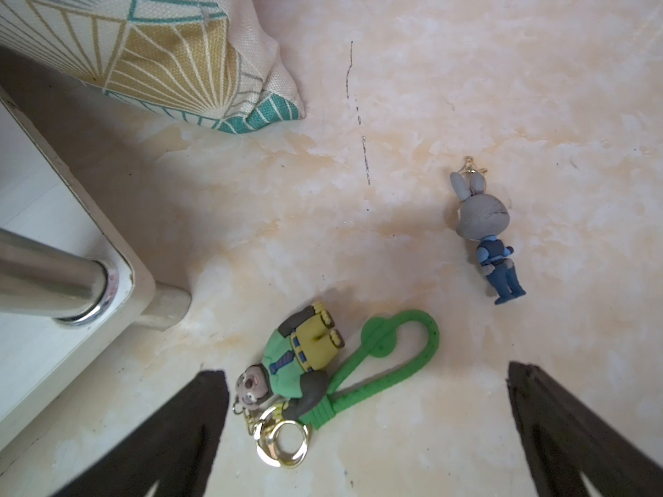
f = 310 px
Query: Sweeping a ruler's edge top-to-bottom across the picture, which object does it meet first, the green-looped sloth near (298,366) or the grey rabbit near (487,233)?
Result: the grey rabbit
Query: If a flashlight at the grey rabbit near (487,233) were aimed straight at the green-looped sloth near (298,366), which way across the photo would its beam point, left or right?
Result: left
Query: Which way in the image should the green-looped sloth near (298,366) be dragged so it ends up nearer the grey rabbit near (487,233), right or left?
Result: right
